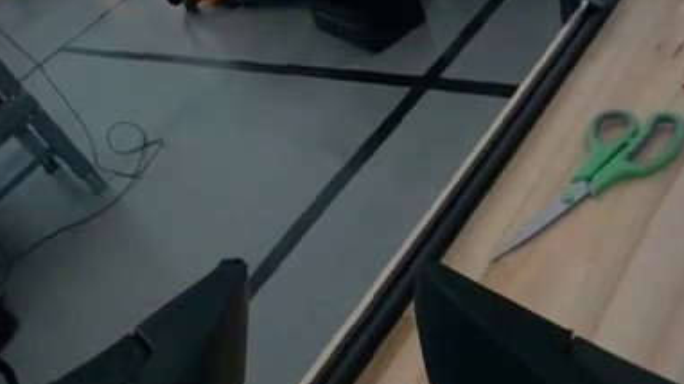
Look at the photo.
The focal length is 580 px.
> Quick one: depth of the point at (42,165)? Give it in meters. Tell me briefly.
About 2.83m.
> Compute the depth of the point at (480,230) in camera coordinates. Give it in meters. Tell me briefly.
Estimated at 0.50m.
> How far is the point at (0,124) from me, looking through this camera? Give it in meters. Tell me briefly.
I'd estimate 2.24m.
> For my depth test, please say which of the point at (406,61) and the point at (458,185) is the farther object. Tell me briefly.
It's the point at (406,61).
